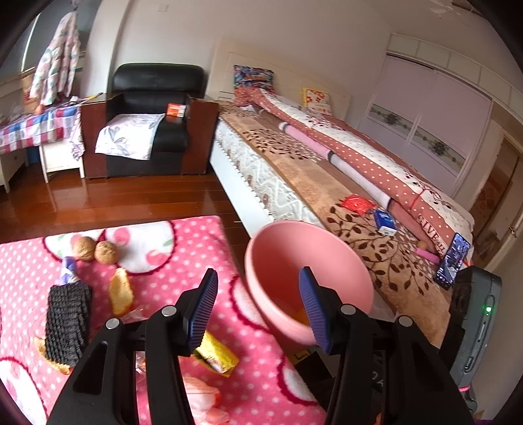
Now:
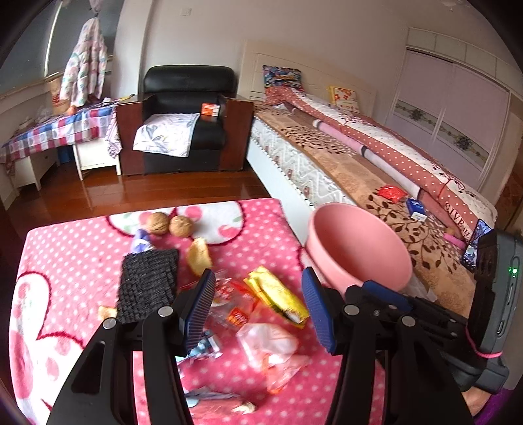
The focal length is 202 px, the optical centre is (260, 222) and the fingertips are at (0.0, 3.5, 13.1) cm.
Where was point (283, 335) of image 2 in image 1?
[198, 390]
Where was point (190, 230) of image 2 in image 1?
[115, 257]
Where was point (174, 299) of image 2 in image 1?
[84, 343]
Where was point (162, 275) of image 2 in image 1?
[76, 314]
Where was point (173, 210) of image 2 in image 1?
[101, 232]
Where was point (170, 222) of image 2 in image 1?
[95, 248]
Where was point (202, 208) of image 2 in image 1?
[131, 230]
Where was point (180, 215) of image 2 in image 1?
[106, 241]
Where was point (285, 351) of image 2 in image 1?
[200, 407]
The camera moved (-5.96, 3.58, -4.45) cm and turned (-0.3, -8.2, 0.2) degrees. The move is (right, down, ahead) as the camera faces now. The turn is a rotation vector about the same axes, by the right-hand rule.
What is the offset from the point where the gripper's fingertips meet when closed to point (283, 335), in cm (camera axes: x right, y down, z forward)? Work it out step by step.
Same point in image 1: (198, 390)
Lens distortion: too large to triangulate
Estimated depth ≈ 17.8 cm
Right of the camera ≈ 2.3 cm
Down from the camera ≈ 11.4 cm
From the fingertips = (right, down, depth) - fingertips = (2.3, 11.4, 17.8) - (0.0, 3.5, 13.1) = (2.3, 7.9, 4.7) cm
Between the fingers? no
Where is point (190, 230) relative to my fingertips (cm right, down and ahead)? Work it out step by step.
Same point in image 1: (115, 257)
Lens distortion: too large to triangulate
Estimated depth ≈ 28.9 cm
Right of the camera ≈ -10.4 cm
Down from the camera ≈ 1.2 cm
From the fingertips = (right, down, depth) - fingertips = (-10.4, 1.2, 28.9) - (0.0, 3.5, 13.1) = (-10.4, -2.3, 15.8) cm
Between the fingers? no
